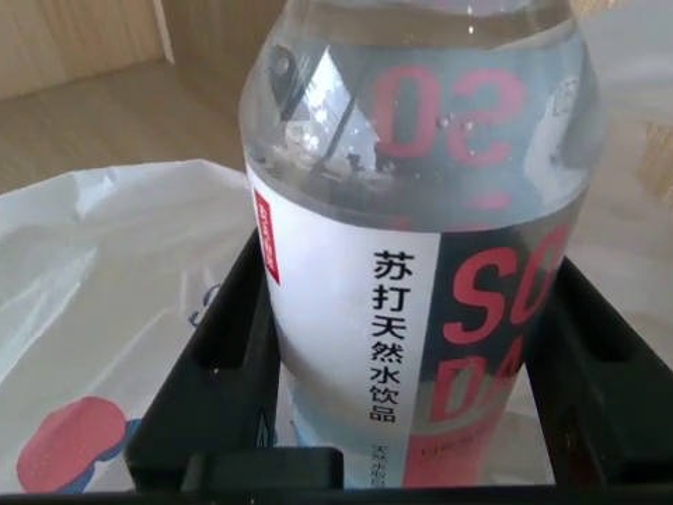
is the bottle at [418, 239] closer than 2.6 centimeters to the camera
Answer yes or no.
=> No
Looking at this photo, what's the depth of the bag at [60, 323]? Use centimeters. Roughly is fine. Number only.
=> 19
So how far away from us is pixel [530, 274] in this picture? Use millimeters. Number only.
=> 70
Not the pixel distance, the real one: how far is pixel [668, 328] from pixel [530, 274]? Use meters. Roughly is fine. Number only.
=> 0.18
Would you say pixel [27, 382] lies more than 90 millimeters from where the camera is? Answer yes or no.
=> Yes
